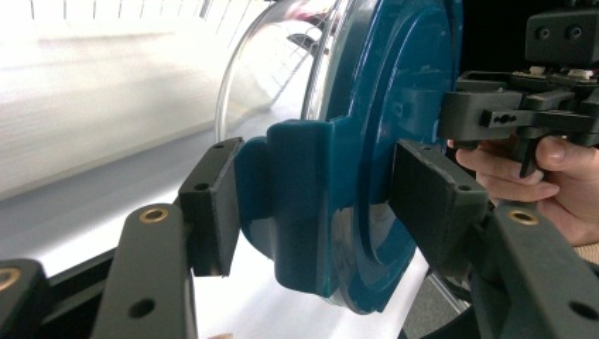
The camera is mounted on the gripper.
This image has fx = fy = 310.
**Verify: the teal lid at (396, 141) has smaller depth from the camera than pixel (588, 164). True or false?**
true

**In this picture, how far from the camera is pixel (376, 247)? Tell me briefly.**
Its depth is about 12.3 cm.

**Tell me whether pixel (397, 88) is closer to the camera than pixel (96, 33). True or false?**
true

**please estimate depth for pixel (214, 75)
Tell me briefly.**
Around 35.8 cm.

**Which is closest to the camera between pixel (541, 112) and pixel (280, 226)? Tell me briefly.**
Pixel (280, 226) is closest.

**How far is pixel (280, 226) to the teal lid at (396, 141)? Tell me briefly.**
Roughly 5.3 cm.

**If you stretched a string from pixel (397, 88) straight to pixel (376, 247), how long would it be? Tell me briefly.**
Straight line: 6.2 cm.

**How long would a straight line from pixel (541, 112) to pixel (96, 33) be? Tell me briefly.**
My estimate is 37.2 cm.

